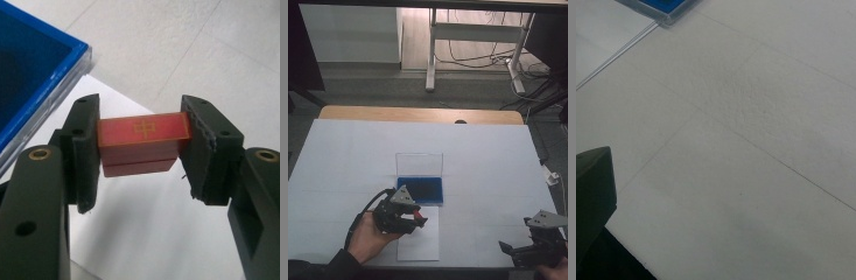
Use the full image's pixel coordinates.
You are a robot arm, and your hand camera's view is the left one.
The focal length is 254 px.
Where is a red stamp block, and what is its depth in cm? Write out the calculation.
Position in the image: (144, 141)
Edge pixels: (99, 148), (186, 140)
Apparent size = √((186 - 99)² + (148 - 140)²) = 87 px
Real size ≈ 3.4 cm
Depth = focal length · real size / apparent size = 254 · 3.4 / 87 = 9.9 cm
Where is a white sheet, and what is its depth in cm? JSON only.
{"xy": [149, 228], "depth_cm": 14.9}
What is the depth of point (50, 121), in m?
0.167
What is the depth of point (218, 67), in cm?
20.8
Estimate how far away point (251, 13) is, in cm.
24.0
